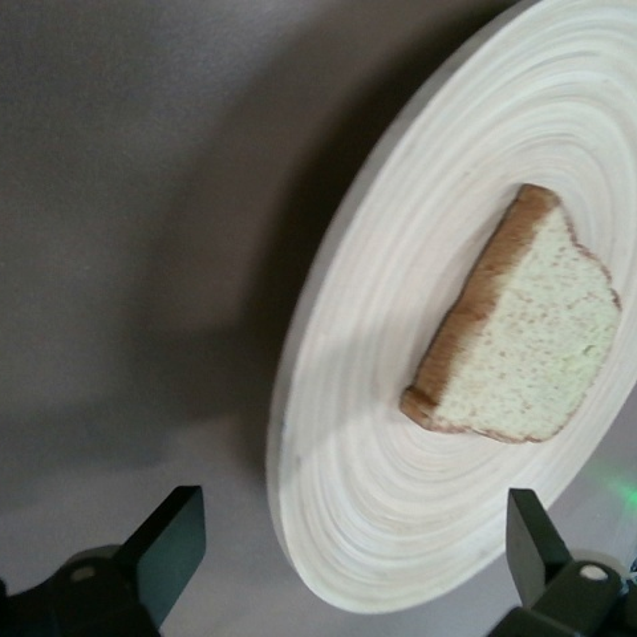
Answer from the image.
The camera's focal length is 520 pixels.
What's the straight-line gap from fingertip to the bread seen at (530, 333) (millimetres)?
137
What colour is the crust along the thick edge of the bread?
Brown
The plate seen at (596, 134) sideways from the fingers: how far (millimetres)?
right: 110
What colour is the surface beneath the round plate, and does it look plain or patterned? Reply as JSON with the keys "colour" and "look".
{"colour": "grey", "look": "plain"}
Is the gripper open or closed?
It is open
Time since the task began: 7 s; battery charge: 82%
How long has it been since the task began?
It has been 7 seconds since the task began.
